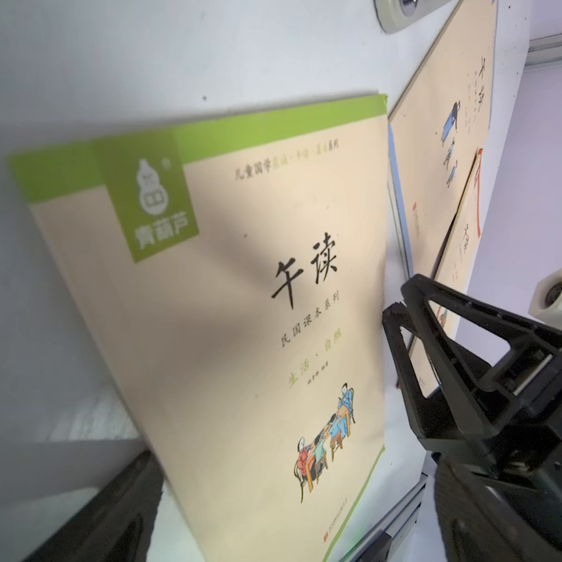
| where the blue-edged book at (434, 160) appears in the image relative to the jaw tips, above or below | Above |
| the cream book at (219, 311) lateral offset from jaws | Left 2.5 cm |
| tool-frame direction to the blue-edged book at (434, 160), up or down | Up |
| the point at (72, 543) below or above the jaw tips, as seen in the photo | Below |
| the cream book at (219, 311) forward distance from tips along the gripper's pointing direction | 2.5 cm |
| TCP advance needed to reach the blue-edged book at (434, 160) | 19.5 cm |
